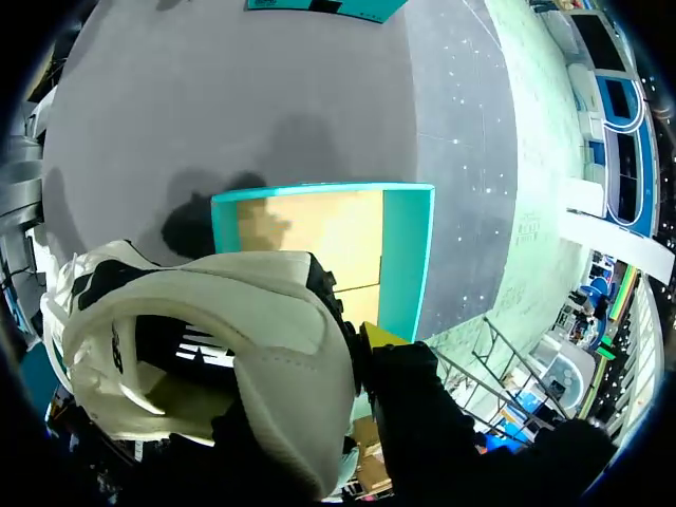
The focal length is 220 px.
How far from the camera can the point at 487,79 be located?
441 millimetres

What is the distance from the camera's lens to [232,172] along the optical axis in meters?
0.33

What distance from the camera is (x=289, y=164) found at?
36.1cm

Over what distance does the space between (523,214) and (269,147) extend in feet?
8.70

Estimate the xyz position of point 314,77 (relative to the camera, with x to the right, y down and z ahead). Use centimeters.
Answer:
(-5.2, -30.3, 32.5)

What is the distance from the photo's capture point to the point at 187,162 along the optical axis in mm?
298

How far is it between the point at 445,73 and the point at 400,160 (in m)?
0.29

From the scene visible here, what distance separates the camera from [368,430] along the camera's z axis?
173.3 cm

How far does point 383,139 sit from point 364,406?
2.30m

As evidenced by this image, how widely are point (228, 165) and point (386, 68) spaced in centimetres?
36.9

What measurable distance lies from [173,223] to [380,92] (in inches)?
18.36

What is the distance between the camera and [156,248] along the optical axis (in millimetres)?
313

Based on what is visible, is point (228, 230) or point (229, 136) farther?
point (229, 136)

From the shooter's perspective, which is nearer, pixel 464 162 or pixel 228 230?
pixel 228 230

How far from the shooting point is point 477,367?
2472 millimetres

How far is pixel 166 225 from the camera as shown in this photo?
311 mm

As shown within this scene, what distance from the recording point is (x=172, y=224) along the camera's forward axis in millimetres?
316

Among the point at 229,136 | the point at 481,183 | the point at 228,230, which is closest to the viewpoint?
the point at 228,230

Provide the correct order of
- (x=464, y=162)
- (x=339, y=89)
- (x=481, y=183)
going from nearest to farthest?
(x=339, y=89)
(x=464, y=162)
(x=481, y=183)

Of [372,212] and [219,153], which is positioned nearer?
[219,153]

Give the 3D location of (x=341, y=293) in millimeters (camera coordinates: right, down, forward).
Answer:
(-2, 103, 456)

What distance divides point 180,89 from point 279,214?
31.8 cm

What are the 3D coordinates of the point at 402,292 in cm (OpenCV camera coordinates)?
(11.2, 9.0, 40.0)
